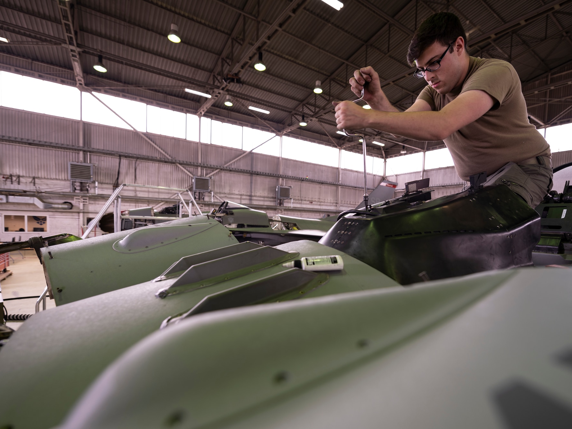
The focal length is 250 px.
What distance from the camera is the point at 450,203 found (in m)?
1.38

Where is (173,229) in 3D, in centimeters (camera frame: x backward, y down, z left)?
(-241, 14, 106)

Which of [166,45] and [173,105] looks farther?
[173,105]

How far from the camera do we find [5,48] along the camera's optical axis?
1086cm

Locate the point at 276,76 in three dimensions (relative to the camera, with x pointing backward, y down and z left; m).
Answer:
(-12.83, -7.08, 0.43)

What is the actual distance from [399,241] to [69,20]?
40.9ft

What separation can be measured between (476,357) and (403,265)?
93 cm

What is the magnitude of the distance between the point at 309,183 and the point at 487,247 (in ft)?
56.0

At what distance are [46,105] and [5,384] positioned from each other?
629 inches

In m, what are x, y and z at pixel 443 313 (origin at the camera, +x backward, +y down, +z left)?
(-0.46, 0.19, -0.30)

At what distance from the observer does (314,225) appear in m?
5.41

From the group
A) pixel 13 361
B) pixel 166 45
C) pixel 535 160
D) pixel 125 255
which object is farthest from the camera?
pixel 166 45

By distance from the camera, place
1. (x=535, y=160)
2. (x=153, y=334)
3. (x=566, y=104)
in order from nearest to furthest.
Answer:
1. (x=153, y=334)
2. (x=535, y=160)
3. (x=566, y=104)

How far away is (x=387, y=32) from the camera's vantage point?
10.5m

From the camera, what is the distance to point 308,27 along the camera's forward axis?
407 inches

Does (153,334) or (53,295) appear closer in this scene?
(153,334)

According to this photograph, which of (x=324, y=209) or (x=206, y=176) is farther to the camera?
(x=324, y=209)

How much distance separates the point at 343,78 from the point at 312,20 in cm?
368

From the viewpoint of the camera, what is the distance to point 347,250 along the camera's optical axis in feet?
4.67

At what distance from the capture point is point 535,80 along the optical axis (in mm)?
13871

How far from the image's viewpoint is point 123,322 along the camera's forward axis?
2.99ft

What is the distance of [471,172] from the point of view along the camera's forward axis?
190 cm

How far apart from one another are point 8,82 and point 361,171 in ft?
68.1
